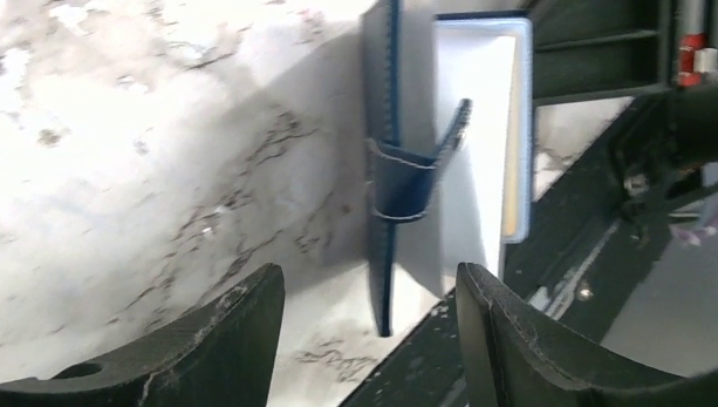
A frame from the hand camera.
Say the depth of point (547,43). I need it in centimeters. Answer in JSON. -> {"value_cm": 20.3}
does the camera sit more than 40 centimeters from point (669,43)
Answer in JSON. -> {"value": false}
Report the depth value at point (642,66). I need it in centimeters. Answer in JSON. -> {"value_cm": 20.4}
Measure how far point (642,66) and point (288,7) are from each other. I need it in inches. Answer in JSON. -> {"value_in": 5.8}
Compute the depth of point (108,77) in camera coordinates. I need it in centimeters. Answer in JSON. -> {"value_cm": 16.8}
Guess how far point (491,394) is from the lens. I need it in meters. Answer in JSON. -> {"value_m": 0.103}
